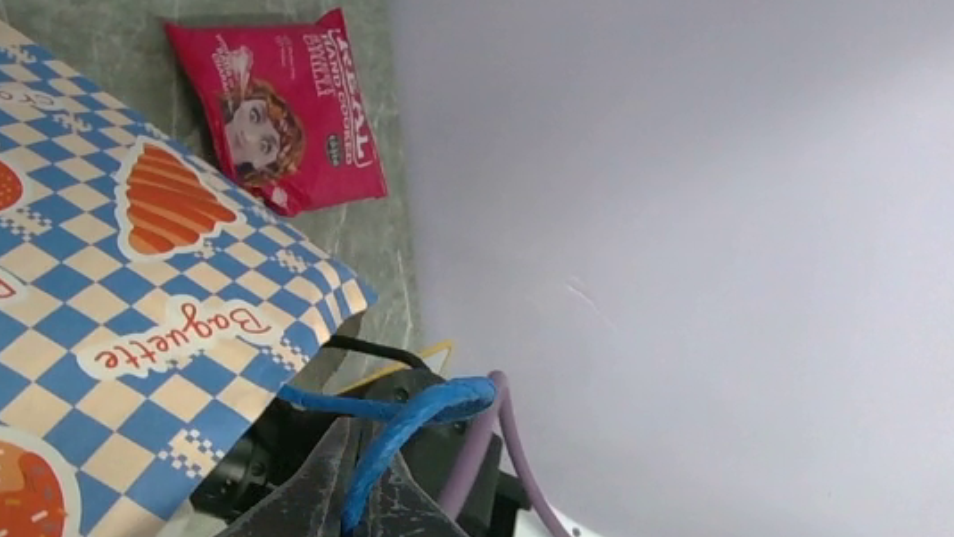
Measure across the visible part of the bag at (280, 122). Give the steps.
Actual size ≈ 15.9 cm
Endpoints: (256, 30), (303, 209)
Size in the image = √((303 - 256)² + (209 - 30)²) = 185 px
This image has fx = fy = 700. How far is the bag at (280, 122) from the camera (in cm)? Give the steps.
Depth = focal length · actual size / size in the image = 700 · 15.9 / 185 = 60.2 cm
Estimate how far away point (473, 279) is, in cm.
94.3
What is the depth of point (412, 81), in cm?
92.7
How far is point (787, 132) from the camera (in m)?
0.737
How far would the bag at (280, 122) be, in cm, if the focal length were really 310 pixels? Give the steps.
Depth = focal length · actual size / size in the image = 310 · 15.9 / 185 = 26.6 cm
